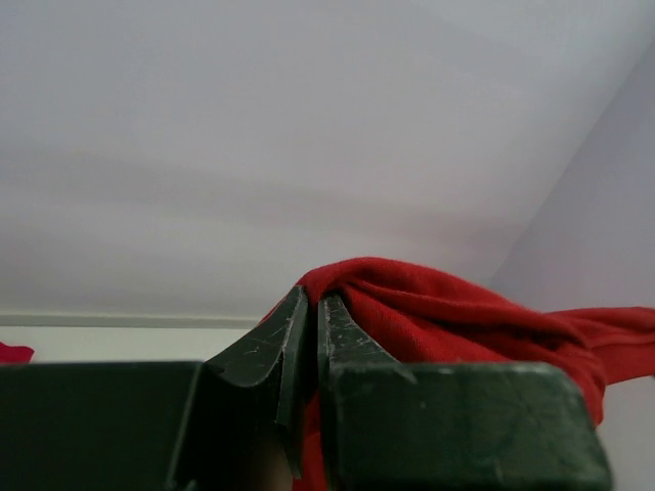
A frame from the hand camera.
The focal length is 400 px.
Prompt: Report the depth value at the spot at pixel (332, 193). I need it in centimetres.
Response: ~71.0cm.

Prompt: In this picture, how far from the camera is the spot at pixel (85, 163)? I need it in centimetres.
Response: ~55.0cm.

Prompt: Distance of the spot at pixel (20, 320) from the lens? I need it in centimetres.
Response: ~63.2cm.

